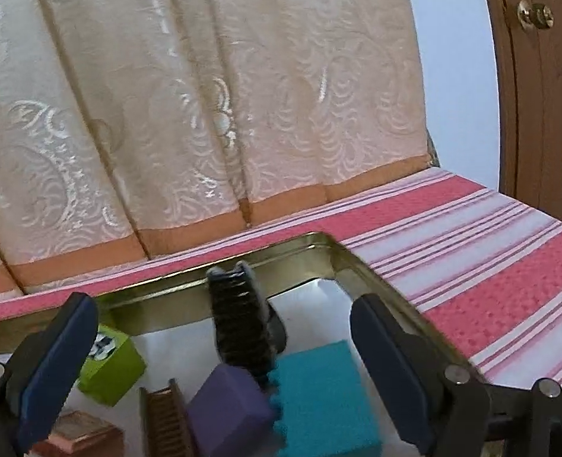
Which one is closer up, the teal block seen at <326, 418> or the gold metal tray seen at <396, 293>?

teal block

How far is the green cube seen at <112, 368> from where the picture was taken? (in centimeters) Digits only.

19.2

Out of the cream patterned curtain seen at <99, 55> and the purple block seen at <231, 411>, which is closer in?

purple block

